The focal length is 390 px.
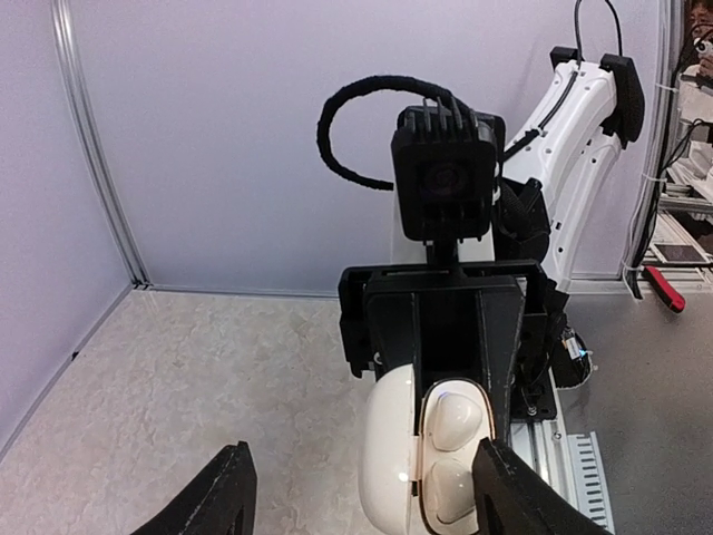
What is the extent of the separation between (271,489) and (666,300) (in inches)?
26.95

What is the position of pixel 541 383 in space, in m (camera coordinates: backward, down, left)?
(-0.460, 0.151, -0.240)

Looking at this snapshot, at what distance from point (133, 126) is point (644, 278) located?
1009mm

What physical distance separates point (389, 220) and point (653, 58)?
1.710ft

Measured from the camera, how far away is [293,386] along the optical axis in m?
0.52

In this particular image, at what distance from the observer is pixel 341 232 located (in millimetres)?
685

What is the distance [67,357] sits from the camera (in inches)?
23.39

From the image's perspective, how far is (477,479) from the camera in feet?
0.30

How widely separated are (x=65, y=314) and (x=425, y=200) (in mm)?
756

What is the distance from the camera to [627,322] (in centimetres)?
53.5

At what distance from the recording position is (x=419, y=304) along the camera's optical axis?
166mm

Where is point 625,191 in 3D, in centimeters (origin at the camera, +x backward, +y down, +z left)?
(-54.9, -13.0, -45.2)

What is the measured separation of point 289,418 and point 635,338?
529mm

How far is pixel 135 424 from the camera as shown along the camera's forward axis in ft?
1.53

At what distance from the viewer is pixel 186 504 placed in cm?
6.3

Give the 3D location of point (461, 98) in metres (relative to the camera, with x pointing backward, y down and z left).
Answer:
(-0.527, -0.248, -0.152)

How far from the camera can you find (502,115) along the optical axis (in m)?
0.53

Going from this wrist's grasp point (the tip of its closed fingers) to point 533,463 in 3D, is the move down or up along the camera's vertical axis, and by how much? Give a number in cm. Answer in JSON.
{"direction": "down", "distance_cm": 17.1}

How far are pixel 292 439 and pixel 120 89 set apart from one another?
2.167ft

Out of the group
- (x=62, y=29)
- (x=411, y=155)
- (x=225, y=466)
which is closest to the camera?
(x=225, y=466)

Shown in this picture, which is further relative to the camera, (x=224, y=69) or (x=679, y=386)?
(x=224, y=69)

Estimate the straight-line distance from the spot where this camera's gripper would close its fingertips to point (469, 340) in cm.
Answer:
8.9

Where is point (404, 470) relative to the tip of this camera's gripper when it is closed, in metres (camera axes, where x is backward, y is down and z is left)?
(0.003, 0.001, -0.011)

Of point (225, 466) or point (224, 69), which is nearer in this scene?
point (225, 466)

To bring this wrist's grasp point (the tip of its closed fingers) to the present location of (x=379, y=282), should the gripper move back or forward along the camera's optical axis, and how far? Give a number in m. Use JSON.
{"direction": "forward", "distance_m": 0.080}

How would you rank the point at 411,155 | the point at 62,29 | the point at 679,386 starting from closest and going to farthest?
1. the point at 411,155
2. the point at 679,386
3. the point at 62,29

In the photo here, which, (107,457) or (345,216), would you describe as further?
(345,216)
